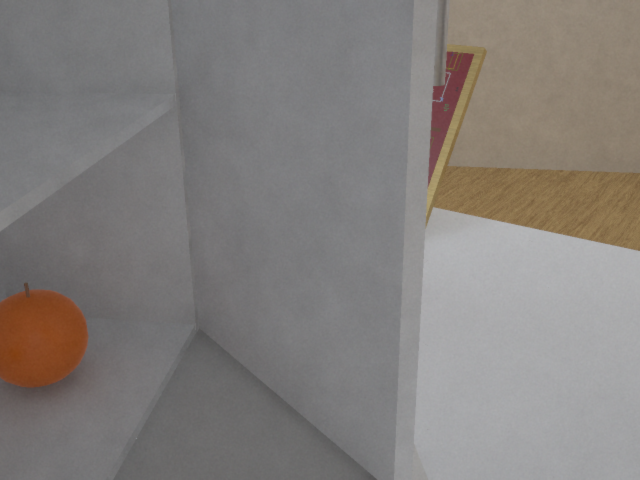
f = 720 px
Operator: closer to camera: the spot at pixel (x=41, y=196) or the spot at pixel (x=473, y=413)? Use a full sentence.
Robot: Of the spot at pixel (x=41, y=196) and the spot at pixel (x=473, y=413), the shallower in depth is the spot at pixel (x=41, y=196).
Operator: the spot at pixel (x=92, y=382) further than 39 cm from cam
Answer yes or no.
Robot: yes
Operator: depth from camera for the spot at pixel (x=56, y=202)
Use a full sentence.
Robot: The camera sees the spot at pixel (x=56, y=202) at a depth of 54.7 cm.
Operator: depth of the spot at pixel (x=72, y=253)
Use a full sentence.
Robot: The spot at pixel (x=72, y=253) appears at a camera distance of 56.3 cm.
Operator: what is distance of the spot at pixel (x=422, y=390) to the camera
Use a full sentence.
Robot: From the look of it, the spot at pixel (x=422, y=390) is 50.7 cm from the camera.
